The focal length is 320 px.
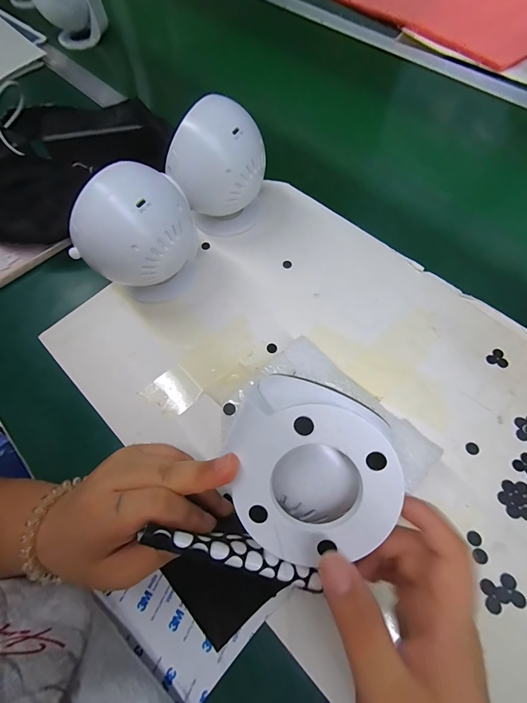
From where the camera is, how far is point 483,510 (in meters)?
0.255

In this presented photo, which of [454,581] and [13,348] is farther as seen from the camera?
[13,348]

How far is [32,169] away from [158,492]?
44.8 centimetres

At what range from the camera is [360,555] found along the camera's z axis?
16.4 centimetres

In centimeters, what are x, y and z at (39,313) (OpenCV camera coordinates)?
(-25.4, -4.3, 35.9)

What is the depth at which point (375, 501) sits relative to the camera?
160 mm

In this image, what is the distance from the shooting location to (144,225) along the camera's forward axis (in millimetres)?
261

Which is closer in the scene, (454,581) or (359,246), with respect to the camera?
(454,581)

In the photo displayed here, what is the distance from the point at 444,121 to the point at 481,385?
115.2 centimetres

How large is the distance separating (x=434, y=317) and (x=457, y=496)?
169mm

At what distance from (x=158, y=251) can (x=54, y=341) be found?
163 millimetres

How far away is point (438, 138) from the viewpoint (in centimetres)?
108.1

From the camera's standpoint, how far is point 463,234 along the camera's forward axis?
121.0cm

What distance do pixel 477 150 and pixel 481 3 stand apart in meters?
0.499

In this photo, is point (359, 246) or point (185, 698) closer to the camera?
point (185, 698)

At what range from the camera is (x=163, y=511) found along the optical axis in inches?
6.22

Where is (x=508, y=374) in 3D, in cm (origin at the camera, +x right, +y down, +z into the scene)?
(23.3, 2.2, 30.1)

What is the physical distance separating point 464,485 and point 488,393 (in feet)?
0.292

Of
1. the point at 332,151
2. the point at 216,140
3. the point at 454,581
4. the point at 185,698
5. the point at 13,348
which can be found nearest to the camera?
the point at 454,581

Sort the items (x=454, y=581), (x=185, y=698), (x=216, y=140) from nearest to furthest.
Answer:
(x=454, y=581), (x=185, y=698), (x=216, y=140)

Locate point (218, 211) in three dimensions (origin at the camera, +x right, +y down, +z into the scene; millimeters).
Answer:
(-49, -153, 345)

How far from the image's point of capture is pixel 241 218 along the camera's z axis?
394mm

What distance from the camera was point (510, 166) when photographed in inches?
39.65
